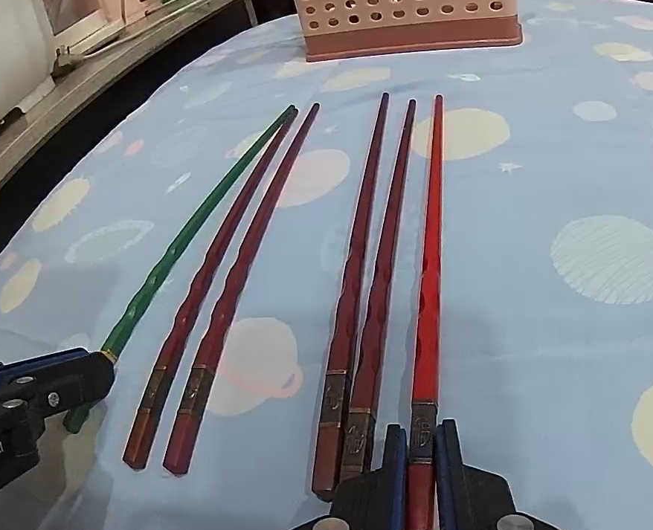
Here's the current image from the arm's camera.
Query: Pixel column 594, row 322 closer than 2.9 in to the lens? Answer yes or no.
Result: no
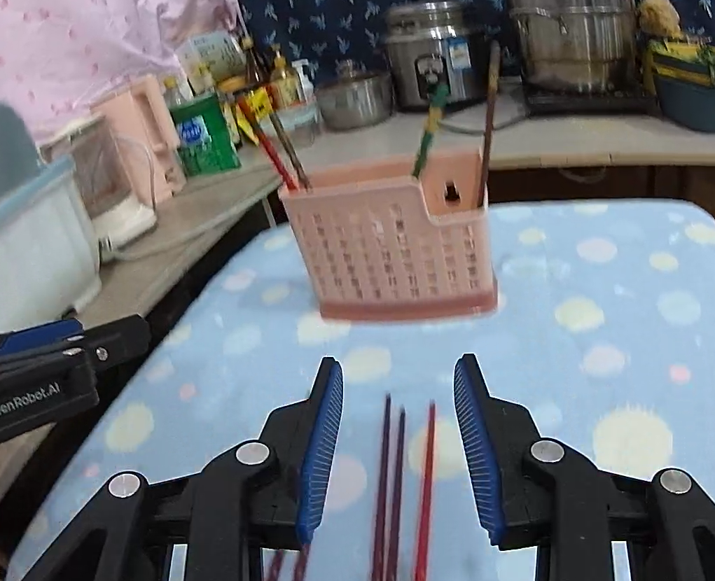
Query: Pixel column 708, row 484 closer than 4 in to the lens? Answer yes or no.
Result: no
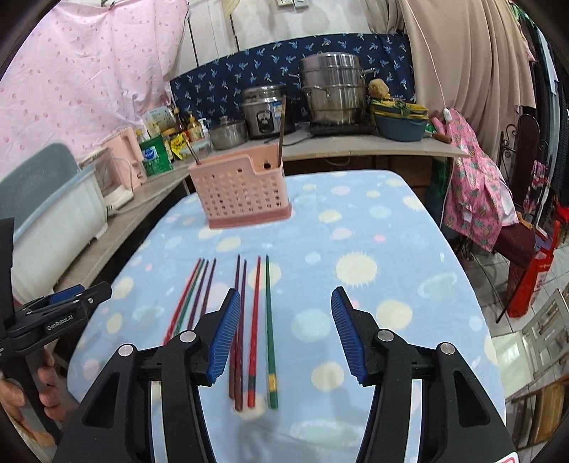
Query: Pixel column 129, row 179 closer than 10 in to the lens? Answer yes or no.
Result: no
